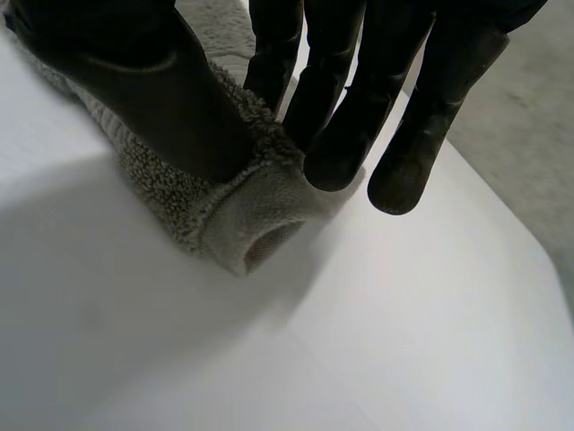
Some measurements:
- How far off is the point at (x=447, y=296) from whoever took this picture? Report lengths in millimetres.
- 251 millimeters
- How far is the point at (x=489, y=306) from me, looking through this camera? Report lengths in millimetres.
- 291 millimeters
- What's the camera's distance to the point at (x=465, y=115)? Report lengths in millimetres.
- 562 millimeters
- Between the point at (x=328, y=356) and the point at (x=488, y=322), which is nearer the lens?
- the point at (x=328, y=356)
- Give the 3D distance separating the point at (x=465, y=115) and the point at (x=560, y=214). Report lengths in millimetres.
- 214 millimeters
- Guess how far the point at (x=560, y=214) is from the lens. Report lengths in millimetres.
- 549 millimeters
